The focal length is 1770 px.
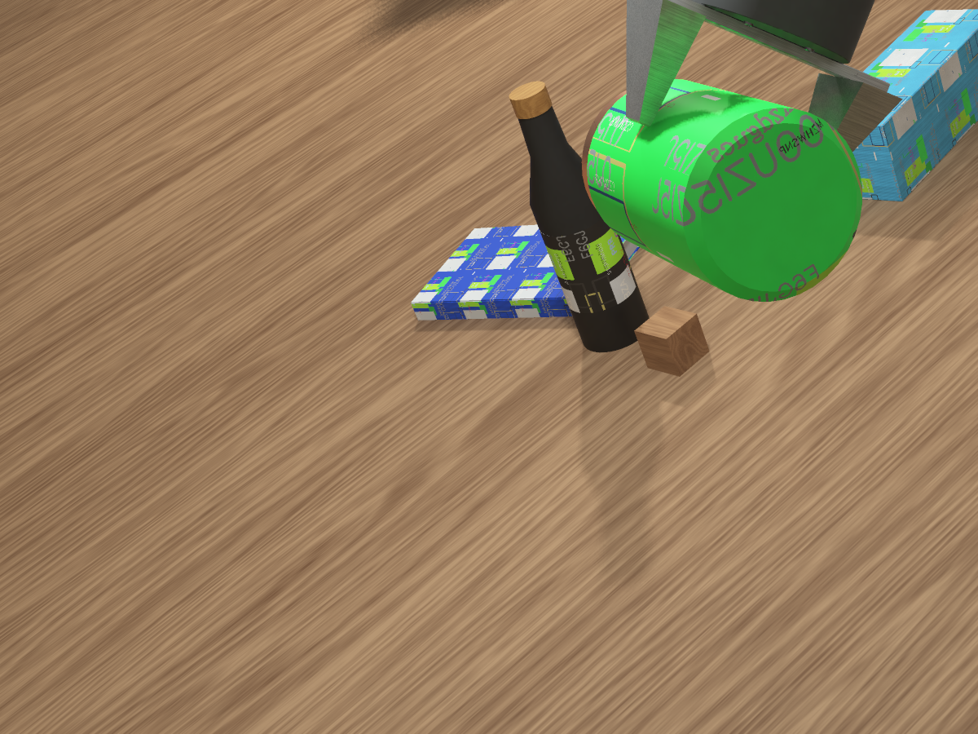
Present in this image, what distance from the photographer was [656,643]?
1.148 meters

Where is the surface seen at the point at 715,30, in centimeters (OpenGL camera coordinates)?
(25.2, 37.5, -197.4)

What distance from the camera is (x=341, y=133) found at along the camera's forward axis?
2.113m

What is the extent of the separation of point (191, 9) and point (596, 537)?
69.52 inches

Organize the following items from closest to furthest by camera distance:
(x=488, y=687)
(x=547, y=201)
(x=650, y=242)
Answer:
(x=650, y=242) < (x=488, y=687) < (x=547, y=201)

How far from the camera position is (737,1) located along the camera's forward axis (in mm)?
802

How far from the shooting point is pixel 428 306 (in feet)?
5.329

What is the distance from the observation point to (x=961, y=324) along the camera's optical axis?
132.8cm

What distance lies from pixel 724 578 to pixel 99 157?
141.7cm

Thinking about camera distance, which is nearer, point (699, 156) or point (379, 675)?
point (699, 156)

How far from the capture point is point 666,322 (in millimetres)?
1408

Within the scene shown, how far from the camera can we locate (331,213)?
6.309 ft

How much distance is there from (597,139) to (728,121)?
0.118 m

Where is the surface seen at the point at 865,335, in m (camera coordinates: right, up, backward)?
(0.289, 0.024, -1.361)

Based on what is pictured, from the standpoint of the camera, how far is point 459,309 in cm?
160.8

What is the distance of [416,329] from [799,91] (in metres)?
0.467

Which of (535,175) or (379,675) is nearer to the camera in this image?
(379,675)
